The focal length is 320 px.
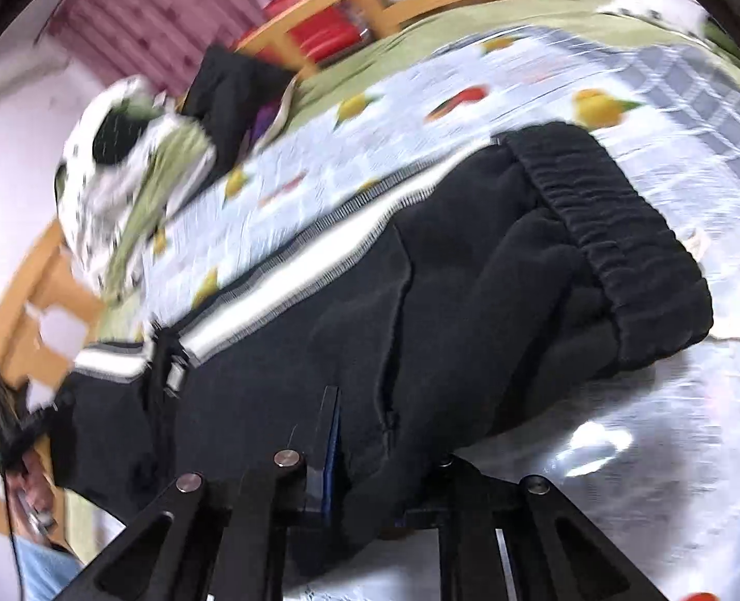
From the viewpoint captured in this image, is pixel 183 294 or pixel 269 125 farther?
pixel 269 125

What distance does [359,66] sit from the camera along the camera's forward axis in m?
0.623

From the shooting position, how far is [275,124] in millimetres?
593

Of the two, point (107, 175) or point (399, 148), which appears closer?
point (399, 148)

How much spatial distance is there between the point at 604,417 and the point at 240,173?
592 mm

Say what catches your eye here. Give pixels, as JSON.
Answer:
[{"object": "waistband", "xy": [616, 213]}]

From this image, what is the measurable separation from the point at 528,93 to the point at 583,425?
311mm

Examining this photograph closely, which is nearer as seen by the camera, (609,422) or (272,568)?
(272,568)

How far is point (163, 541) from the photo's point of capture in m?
0.046

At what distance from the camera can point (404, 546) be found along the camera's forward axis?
0.386 feet

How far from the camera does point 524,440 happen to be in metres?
0.121

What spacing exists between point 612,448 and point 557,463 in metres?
0.027

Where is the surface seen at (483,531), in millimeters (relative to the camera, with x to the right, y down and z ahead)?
(25, 49, 52)

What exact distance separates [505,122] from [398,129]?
0.430 feet

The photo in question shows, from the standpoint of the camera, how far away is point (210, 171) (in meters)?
0.582

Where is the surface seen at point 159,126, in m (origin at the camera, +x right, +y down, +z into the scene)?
(-0.468, -0.400, 0.522)

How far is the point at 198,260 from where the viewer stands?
0.441 m

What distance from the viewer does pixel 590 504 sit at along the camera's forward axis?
0.088 meters
